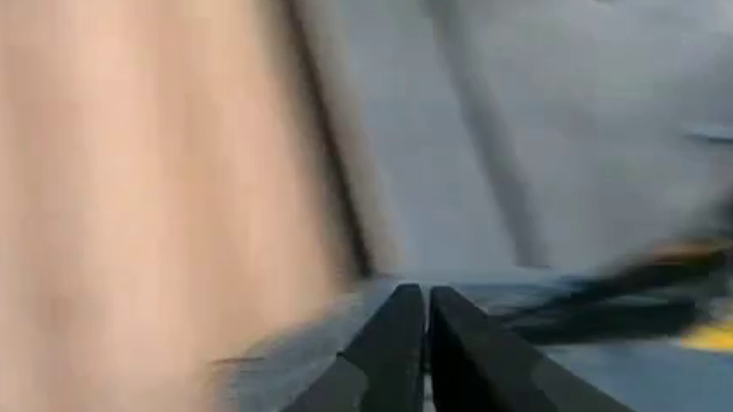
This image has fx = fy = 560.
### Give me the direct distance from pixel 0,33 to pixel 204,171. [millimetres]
118

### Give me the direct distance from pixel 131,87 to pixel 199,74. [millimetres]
41

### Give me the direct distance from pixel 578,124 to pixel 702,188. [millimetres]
759

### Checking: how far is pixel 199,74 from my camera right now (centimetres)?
33.4

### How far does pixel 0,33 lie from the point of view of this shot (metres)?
0.280

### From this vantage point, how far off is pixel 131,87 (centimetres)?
30.7

